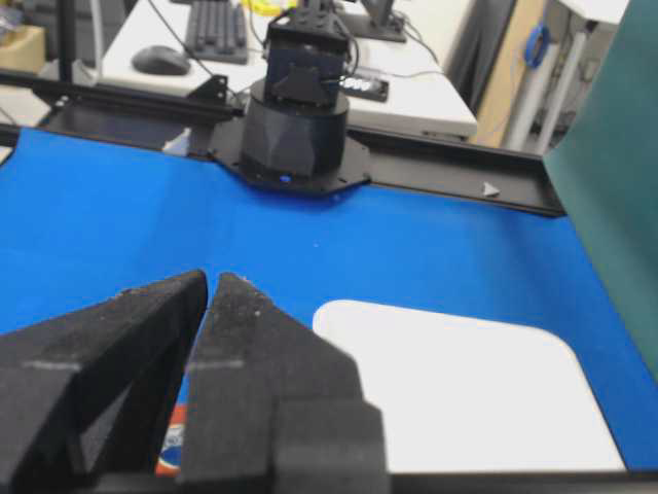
front-most of the keyboard, the mouse	The mouse
measured depth of the white desk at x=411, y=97	47 in
